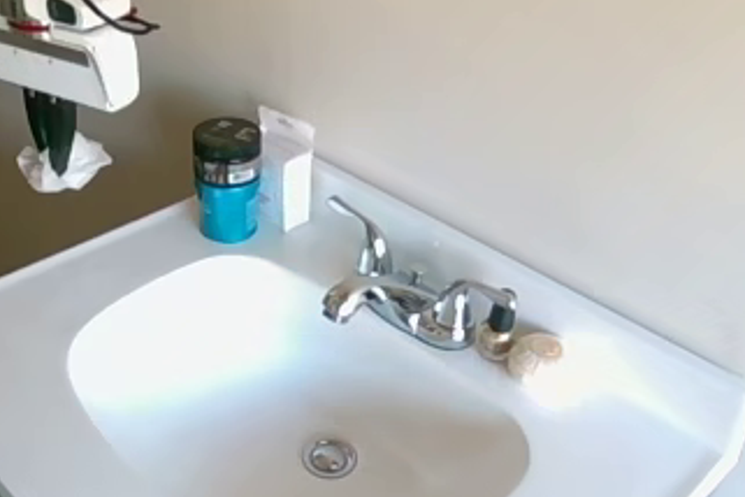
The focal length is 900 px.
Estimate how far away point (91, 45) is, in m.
0.804
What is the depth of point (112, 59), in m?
0.820
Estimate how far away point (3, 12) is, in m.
0.819
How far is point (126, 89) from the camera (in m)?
0.843
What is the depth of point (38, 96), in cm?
89.2
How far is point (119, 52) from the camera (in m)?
0.826
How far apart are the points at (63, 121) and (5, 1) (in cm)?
13.4
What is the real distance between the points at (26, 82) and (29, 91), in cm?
1.6
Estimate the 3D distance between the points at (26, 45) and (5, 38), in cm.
2.8
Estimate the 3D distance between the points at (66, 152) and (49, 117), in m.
0.045
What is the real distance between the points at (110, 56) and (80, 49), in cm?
3.2
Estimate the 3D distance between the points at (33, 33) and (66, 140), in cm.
12.1
